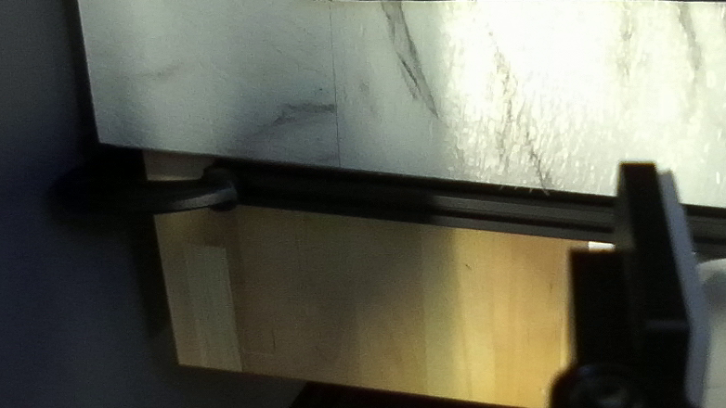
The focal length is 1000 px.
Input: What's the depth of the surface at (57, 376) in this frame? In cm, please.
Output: I'd say 67.3 cm.
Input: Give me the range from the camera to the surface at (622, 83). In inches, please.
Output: Somewhere near 20.9 in.
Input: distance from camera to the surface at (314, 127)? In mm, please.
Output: Around 608 mm.
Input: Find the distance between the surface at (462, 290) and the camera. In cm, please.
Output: Around 63.1 cm.
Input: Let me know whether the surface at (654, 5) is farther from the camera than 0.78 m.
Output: no
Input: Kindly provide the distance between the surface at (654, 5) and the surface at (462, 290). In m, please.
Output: Straight line: 0.220 m.
